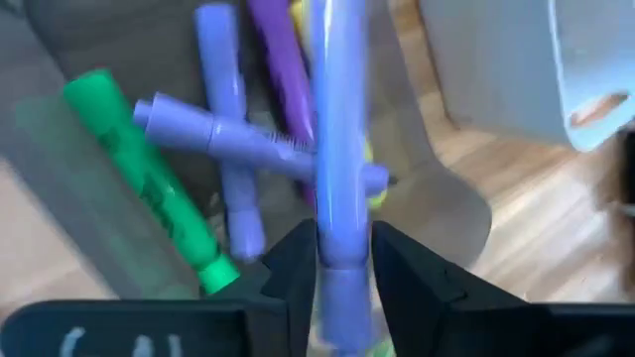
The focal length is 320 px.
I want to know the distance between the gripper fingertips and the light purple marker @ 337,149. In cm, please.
3.3 centimetres

